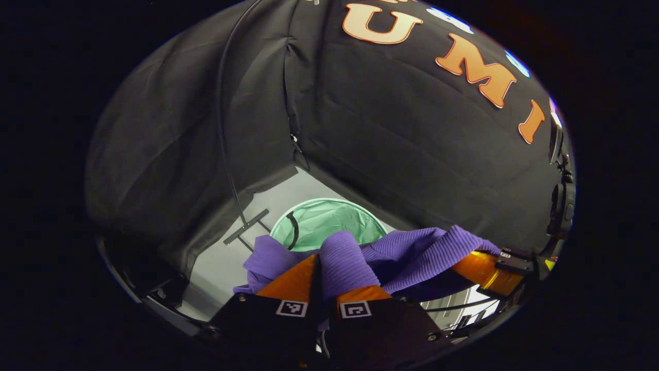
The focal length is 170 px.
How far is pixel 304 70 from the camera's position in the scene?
594 mm

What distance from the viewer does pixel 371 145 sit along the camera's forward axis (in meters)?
0.722

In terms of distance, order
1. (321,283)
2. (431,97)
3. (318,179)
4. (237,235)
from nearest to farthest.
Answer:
(321,283), (431,97), (237,235), (318,179)

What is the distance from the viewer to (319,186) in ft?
2.906

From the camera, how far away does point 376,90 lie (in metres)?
0.536

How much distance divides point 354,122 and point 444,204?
655mm

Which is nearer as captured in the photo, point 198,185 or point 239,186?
point 198,185

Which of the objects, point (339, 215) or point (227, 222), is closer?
point (339, 215)

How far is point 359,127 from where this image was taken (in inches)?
27.13

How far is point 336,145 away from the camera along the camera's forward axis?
813 mm

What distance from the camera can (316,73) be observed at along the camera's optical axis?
1.930 ft

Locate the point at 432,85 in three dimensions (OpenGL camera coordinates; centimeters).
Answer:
(38.7, 43.6, -40.5)

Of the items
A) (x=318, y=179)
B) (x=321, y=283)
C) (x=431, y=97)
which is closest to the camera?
(x=321, y=283)

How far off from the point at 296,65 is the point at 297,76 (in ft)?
0.242

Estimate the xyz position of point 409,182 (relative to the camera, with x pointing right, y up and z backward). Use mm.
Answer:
(393, 33, -743)

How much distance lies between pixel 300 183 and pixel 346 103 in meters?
0.513

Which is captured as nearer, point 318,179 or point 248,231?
point 248,231

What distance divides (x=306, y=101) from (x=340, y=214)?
64.4 centimetres

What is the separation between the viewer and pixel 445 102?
0.421 meters

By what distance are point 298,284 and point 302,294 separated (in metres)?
0.014

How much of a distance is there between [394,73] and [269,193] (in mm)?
849

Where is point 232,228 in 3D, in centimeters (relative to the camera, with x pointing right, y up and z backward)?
(-46.9, -22.2, -68.6)

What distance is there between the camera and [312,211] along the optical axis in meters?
0.449
